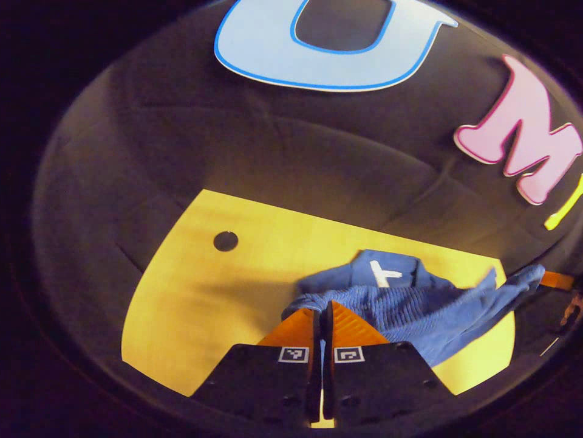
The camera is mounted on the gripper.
**Question:** Please compare the yellow wooden tabletop at pixel (206, 304) and the point at (217, 115) and say which is nearer to the camera. Tell me briefly.
**Answer:** The point at (217, 115), it seems.

**Question:** Compute the depth of the point at (348, 263) in camera coordinates. Tell me briefly.
**Answer:** It's roughly 41.3 cm from the lens.

**Question:** I want the one farther from the camera, the point at (309, 315) or the black cloth wall at pixel (273, 164). Tell me briefly.
**Answer:** The more distant is the black cloth wall at pixel (273, 164).

**Question:** Hey, which is nearer the camera, the point at (280, 230) or the point at (188, 143)? Tell me briefly.
**Answer:** Pretty sure it's the point at (188, 143).

